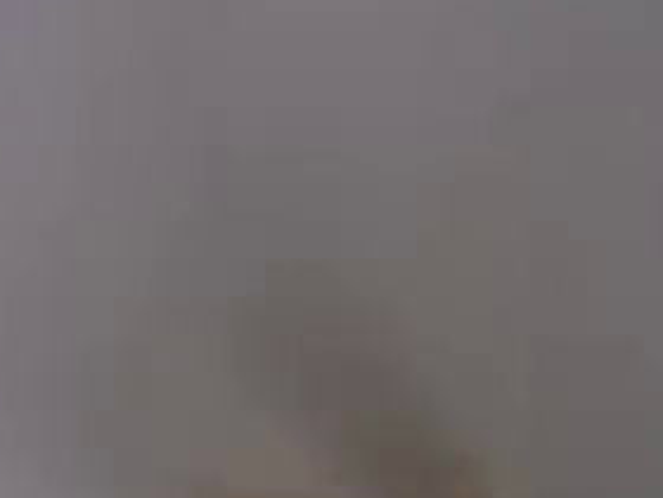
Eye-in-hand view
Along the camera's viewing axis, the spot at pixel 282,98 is 0.073m out.
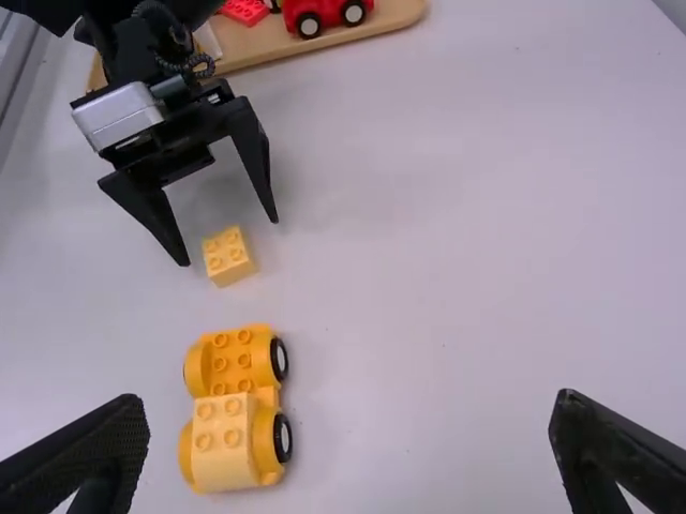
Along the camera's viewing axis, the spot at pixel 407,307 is 0.286m out.
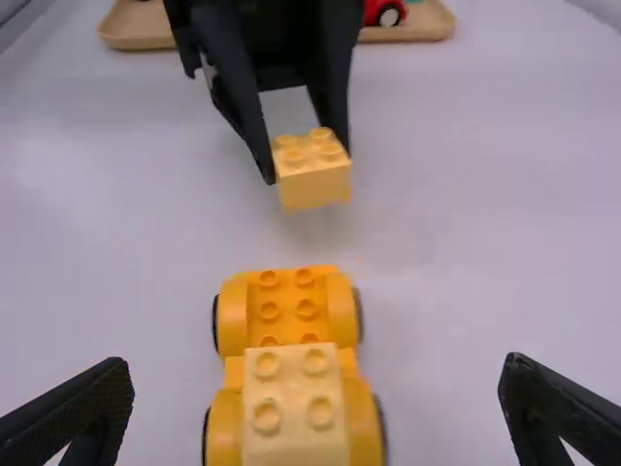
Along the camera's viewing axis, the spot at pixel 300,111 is 0.305m out.
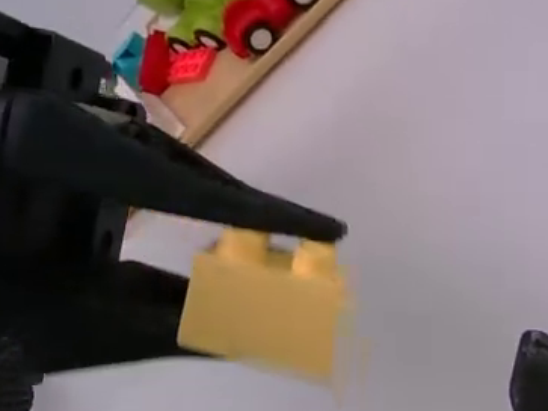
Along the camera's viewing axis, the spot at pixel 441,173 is 0.295m out.
